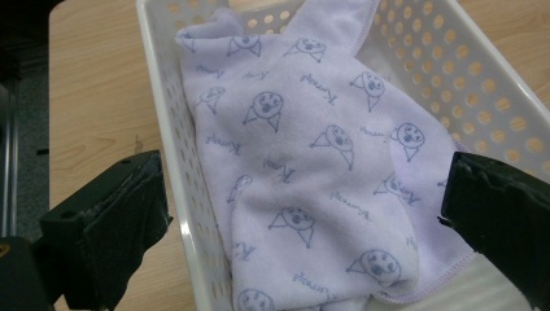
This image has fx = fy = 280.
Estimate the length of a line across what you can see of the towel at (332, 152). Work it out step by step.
Real span ≈ 17.9 cm
Edge pixels: (204, 172), (448, 135)
Span in pixels = √((448 - 204)² + (172 - 135)²) = 247 px
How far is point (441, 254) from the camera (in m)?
0.191
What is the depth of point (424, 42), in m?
0.223
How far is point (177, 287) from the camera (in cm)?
19.8
